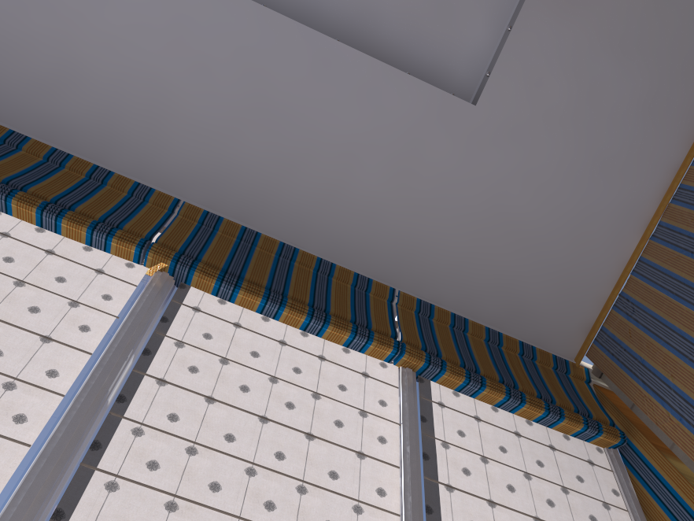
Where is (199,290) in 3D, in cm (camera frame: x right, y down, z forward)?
(-83, 17, 395)

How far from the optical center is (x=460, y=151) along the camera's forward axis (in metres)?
4.63

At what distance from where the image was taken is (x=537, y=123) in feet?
15.1

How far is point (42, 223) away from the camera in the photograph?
3.79m

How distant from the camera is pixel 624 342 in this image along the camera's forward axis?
453cm

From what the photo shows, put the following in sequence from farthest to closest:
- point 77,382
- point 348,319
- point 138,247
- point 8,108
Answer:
point 77,382
point 8,108
point 348,319
point 138,247

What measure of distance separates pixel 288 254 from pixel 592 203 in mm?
2096

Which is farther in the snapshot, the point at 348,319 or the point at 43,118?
the point at 43,118

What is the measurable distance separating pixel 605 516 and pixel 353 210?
2.40 m

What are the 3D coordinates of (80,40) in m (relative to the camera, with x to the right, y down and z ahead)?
(-1.64, -1.35, 4.36)

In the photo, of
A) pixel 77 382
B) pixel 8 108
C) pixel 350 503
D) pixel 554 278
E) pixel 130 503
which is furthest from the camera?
pixel 77 382

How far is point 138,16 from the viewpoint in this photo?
14.3 ft

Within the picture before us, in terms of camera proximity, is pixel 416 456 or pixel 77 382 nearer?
pixel 416 456

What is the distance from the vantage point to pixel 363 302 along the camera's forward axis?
448 centimetres

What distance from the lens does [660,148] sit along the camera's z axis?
468 centimetres

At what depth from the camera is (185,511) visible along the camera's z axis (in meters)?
2.66

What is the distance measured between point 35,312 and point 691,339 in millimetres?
3461

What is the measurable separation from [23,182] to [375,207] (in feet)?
6.99

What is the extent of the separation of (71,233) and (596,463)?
3311mm

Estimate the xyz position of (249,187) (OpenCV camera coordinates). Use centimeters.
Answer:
(-64, -48, 462)

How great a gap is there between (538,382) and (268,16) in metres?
2.89

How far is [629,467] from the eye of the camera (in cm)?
416

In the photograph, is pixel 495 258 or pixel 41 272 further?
pixel 495 258
